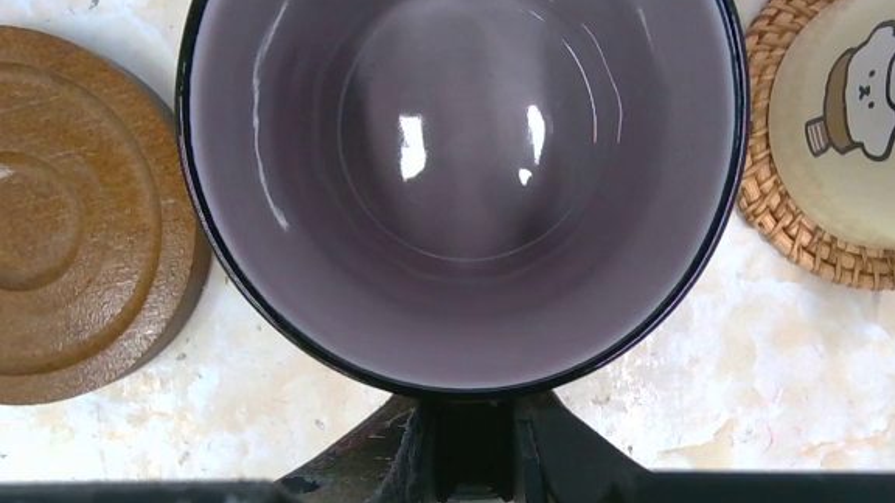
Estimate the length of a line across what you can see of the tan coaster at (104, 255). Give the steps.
Physical size ~ 9.4 cm
Edge pixels: (104, 61), (104, 384)
Size in the image = 384 - 61 = 323 px
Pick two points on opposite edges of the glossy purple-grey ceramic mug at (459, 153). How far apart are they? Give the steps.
Physical size ~ 8.6 cm
Edge pixels: (182, 153), (741, 153)
Size in the image = 741 - 182 = 559 px
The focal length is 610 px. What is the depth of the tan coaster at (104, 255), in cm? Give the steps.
Distance = focal length * physical size / size in the image = 610 * 9.4 / 323 = 17.8 cm
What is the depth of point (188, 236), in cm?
17.6
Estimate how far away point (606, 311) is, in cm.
10.1
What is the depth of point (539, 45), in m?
0.124
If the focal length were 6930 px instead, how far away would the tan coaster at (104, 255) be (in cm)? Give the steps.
Distance = focal length * physical size / size in the image = 6930 * 9.4 / 323 = 201.7 cm
